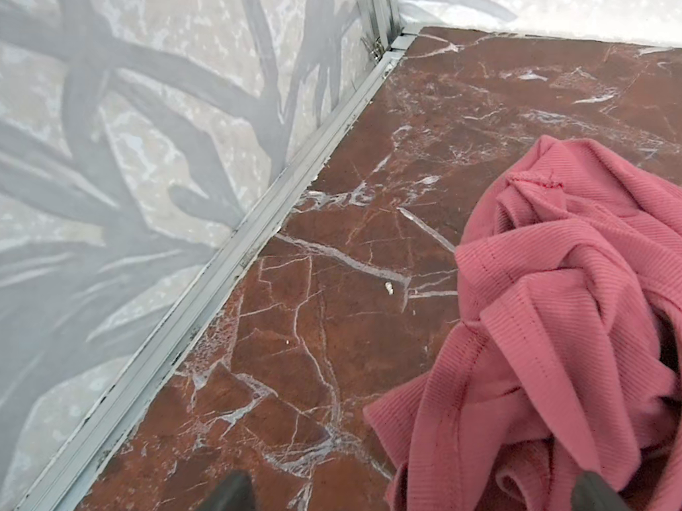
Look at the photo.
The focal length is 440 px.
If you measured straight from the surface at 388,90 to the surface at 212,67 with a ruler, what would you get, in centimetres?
14.4 cm
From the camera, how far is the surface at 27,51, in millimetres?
266 mm
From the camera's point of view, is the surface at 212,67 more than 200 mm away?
Yes
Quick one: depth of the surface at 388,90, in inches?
15.6 in
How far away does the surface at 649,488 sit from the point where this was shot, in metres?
0.156 m
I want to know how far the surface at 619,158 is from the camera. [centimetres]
23.8 cm
